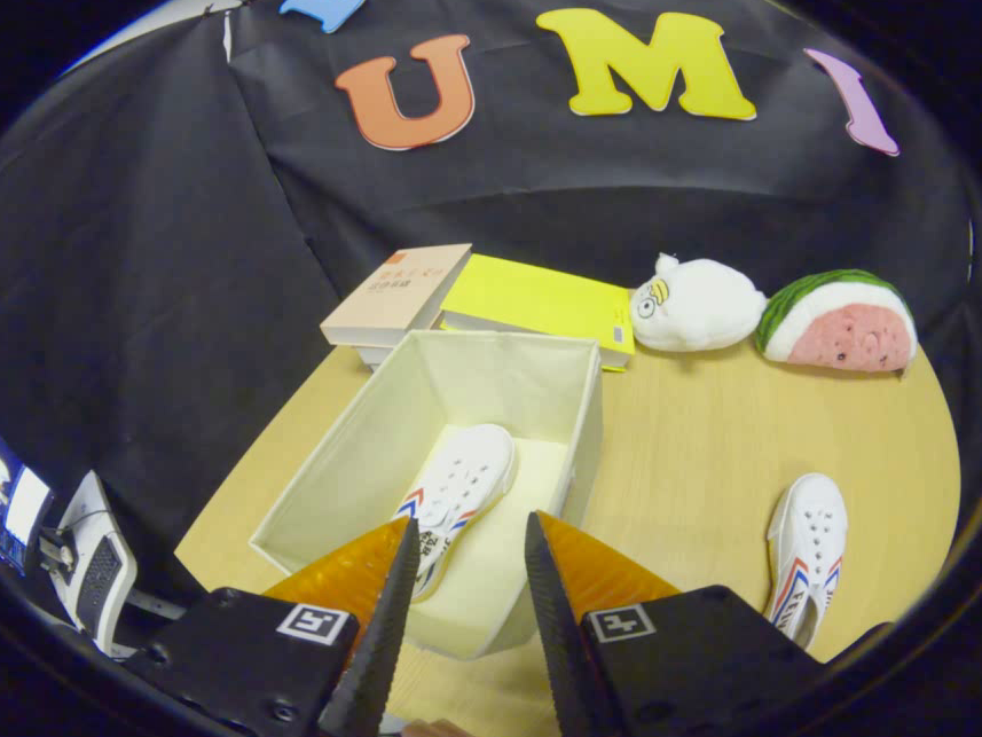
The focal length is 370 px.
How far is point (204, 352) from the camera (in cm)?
71.6
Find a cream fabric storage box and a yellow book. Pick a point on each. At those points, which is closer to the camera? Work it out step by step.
Cream fabric storage box: pixel (463, 378), depth ≈ 37.4 cm
Yellow book: pixel (509, 295), depth ≈ 50.6 cm
Comparison: 37.4 < 50.6
Answer: cream fabric storage box
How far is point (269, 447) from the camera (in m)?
0.48
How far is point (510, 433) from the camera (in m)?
0.41
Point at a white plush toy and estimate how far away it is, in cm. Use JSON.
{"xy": [698, 304], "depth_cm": 39.9}
